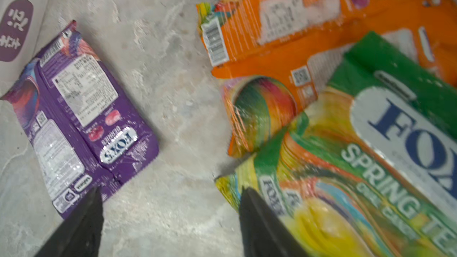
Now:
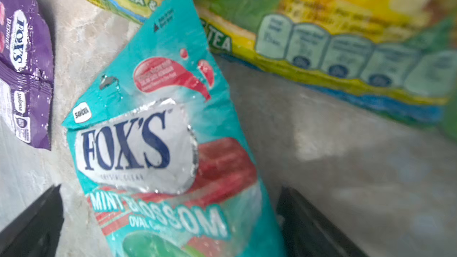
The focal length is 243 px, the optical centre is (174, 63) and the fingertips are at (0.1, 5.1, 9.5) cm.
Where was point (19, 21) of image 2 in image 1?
[128, 135]
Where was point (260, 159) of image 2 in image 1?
out of view
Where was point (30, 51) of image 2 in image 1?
[125, 160]
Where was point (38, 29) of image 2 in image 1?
[147, 154]
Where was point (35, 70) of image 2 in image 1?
[116, 170]
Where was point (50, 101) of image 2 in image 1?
[108, 195]
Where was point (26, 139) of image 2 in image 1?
[61, 209]
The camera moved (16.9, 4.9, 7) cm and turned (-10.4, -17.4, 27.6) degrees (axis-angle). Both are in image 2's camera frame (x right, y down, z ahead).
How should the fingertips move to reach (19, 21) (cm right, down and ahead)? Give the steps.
Same point in image 1: (128, 135)
Lens distortion: small
With the camera's turn undone = (128, 135) rotated by (10.4, 17.4, -27.6) degrees = (227, 86)
Disparity in x = 227 - 19 = 208 px
Pixels from centre = 227 - 174 = 53 px
Depth = (focal length * move right - pixels from centre * move ahead) / disparity = (243 * 16.9 - 53 * 7) / 208 = (4106.7 - 371) / 208 = 3735.7 / 208 = 18.0 cm
Right of the camera ≈ -11.5 cm
Down from the camera ≈ -2.9 cm
Offset = (right, down, depth) - fingertips = (-11.5, -2.9, 18.0) - (0.1, 5.1, 9.5) = (-11.6, -8.0, 8.5) cm
Would closing now pinch that exact spot? no
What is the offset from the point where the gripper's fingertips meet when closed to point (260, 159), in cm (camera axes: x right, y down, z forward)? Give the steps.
Same point in image 1: out of view, so can't triangulate
Depth by eye ≈ 10.3 cm
Right of the camera ≈ 3.6 cm
Down from the camera ≈ 3.8 cm
Offset = (right, down, depth) - fingertips = (3.6, 3.8, 10.3) - (0.1, 5.1, 9.5) = (3.5, -1.3, 0.8) cm
Would closing now pinch that exact spot? maybe
